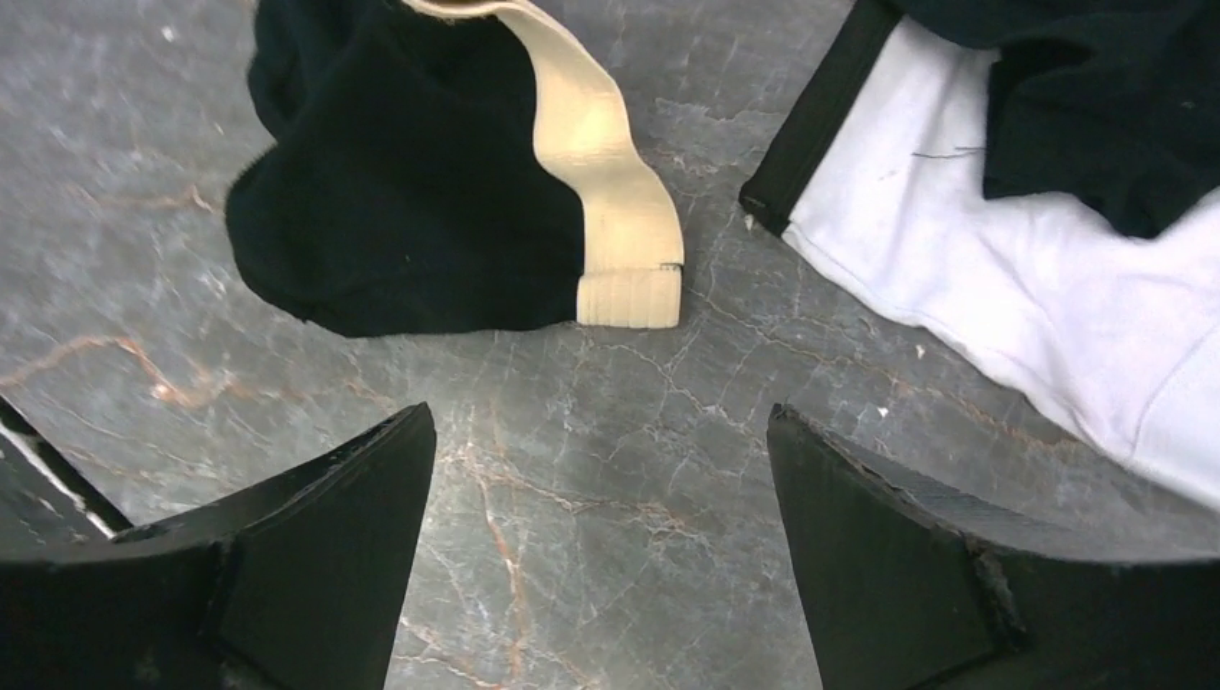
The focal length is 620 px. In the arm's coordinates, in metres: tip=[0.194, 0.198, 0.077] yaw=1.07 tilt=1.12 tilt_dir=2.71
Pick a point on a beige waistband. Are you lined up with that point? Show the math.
Beige waistband: pixel (629, 293)
Where the gripper would land if lowered vertically: (628, 440)
Gap right in the image: about 0.002 m
Gap up in the image: about 0.049 m
Image right, in the arm's axes = (cos(yaw), sin(yaw)) = (cos(1.07), sin(1.07)) = (0.480, 0.877)
Image up, in the arm's axes = (-sin(yaw), cos(yaw)) = (-0.877, 0.480)
Move = gap right * image right + gap up * image up = 0.002 * (0.480, 0.877) + 0.049 * (-0.877, 0.480) = (-0.042, 0.025) m
Goal = tip + move = (0.194, 0.198) + (-0.042, 0.025) = (0.152, 0.223) m
Distance to move = sqrt((-0.042)^2 + 0.025^2) = 0.049 m
Lined up (within 0.02 m)? 0.049 >= 0.02, so no
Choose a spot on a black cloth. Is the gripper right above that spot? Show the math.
Black cloth: pixel (1104, 107)
Where the gripper would land if lowered vertically: (628, 440)
Gap right in the image: about 0.144 m
Gap up in the image: about 0.091 m
Image right, in the arm's axes = (cos(yaw), sin(yaw)) = (cos(1.07), sin(1.07)) = (0.480, 0.877)
Image up, in the arm's axes = (-sin(yaw), cos(yaw)) = (-0.877, 0.480)
Move = gap right * image right + gap up * image up = 0.144 * (0.480, 0.877) + 0.091 * (-0.877, 0.480) = (-0.011, 0.170) m
Goal = tip + move = (0.194, 0.198) + (-0.011, 0.170) = (0.183, 0.368) m
Distance to move = sqrt((-0.011)^2 + 0.170^2) = 0.170 m
Lined up (within 0.02 m)? 0.170 >= 0.02, so no
